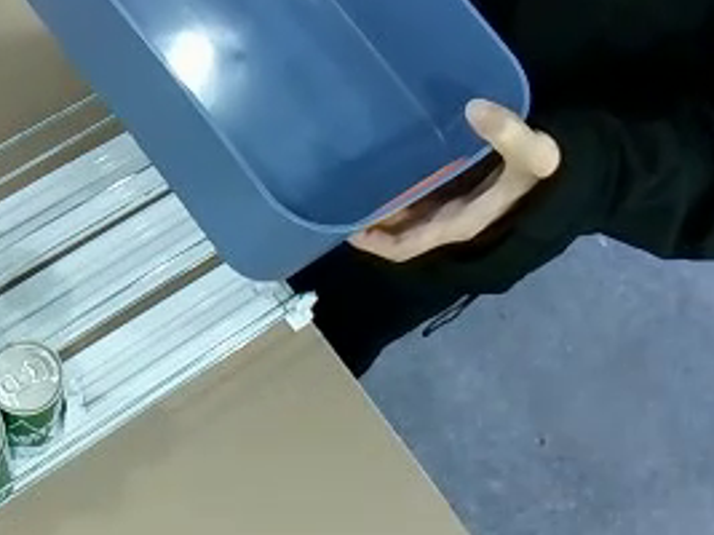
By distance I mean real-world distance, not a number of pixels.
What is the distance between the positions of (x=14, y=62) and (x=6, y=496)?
40.1 cm

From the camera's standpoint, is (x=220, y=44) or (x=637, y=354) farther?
(x=637, y=354)

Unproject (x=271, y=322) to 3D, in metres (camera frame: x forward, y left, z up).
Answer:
(0.794, 0.070, -0.045)

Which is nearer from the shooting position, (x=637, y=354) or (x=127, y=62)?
(x=127, y=62)

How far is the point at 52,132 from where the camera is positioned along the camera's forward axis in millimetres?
808

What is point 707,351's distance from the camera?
6.839ft

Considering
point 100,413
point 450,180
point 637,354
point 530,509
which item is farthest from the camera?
point 637,354

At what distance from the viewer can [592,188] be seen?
601 mm

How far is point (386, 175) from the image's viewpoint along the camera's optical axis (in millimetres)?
603

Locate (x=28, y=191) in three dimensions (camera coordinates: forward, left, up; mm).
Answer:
(774, 274, 67)

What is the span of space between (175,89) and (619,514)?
64.13 inches

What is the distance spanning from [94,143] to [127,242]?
0.332 ft

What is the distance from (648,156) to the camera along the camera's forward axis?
2.028 ft

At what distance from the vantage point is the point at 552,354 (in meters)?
1.96

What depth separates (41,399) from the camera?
0.58 metres

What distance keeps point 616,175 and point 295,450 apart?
335 millimetres

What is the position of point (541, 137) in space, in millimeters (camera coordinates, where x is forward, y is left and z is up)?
(549, -108, 75)

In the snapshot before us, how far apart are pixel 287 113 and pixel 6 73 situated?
1.166 ft

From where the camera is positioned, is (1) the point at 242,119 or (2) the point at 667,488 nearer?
(1) the point at 242,119

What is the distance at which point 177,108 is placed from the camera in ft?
1.63

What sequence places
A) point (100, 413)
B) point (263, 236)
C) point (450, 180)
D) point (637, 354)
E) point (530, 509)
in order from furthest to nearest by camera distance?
1. point (637, 354)
2. point (530, 509)
3. point (100, 413)
4. point (450, 180)
5. point (263, 236)

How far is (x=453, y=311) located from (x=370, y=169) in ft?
4.33

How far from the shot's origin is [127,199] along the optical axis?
31.39 inches
